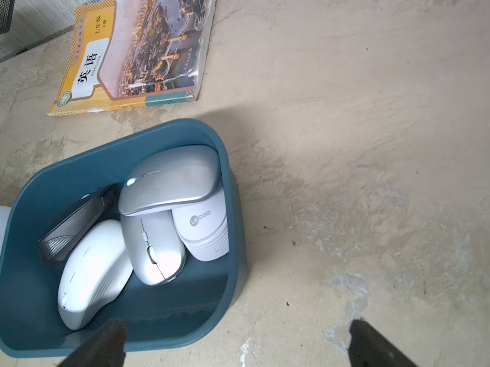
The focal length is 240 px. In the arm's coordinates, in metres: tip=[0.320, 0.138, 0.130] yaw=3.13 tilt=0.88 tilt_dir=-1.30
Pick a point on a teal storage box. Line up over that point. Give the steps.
Teal storage box: pixel (169, 313)
Spot straight below the gripper: (283, 317)
Offset right in the image ≈ -0.110 m
Offset up in the image ≈ 0.000 m
Image right, in the arm's axes = (cos(yaw), sin(yaw)) = (cos(3.13), sin(3.13)) = (-1.000, 0.012)
Image up, in the arm's axes = (-sin(yaw), cos(yaw)) = (-0.012, -1.000)
Move = offset right × image right + offset up × image up = -0.110 × (-1.000, 0.012) + 0.000 × (-0.012, -1.000) = (0.110, -0.001) m
New position = tip + move = (0.320, 0.138) + (0.110, -0.001) = (0.430, 0.137) m
Distance to move = √(0.110² + (-0.001)²) = 0.110 m
Lined up already (within 0.02 m)? 0.110 ≥ 0.02, so no
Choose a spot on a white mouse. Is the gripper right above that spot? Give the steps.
White mouse: pixel (98, 268)
Spot straight below the gripper: (283, 317)
Offset right in the image ≈ -0.180 m
Offset up in the image ≈ 0.039 m
Image right, in the arm's axes = (cos(yaw), sin(yaw)) = (cos(3.13), sin(3.13)) = (-1.000, 0.012)
Image up, in the arm's axes = (-sin(yaw), cos(yaw)) = (-0.012, -1.000)
Move = offset right × image right + offset up × image up = -0.180 × (-1.000, 0.012) + 0.039 × (-0.012, -1.000) = (0.180, -0.041) m
New position = tip + move = (0.320, 0.138) + (0.180, -0.041) = (0.500, 0.097) m
Distance to move = √(0.180² + (-0.041)²) = 0.185 m
Lined up (within 0.02 m)? 0.185 ≥ 0.02, so no
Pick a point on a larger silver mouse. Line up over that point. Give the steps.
Larger silver mouse: pixel (155, 247)
Spot straight below the gripper: (283, 317)
Offset right in the image ≈ -0.116 m
Offset up in the image ≈ 0.056 m
Image right, in the arm's axes = (cos(yaw), sin(yaw)) = (cos(3.13), sin(3.13)) = (-1.000, 0.012)
Image up, in the arm's axes = (-sin(yaw), cos(yaw)) = (-0.012, -1.000)
Move = offset right × image right + offset up × image up = -0.116 × (-1.000, 0.012) + 0.056 × (-0.012, -1.000) = (0.115, -0.057) m
New position = tip + move = (0.320, 0.138) + (0.115, -0.057) = (0.435, 0.081) m
Distance to move = √(0.115² + (-0.057)²) = 0.128 m
Lined up already (within 0.02 m)? 0.128 ≥ 0.02, so no
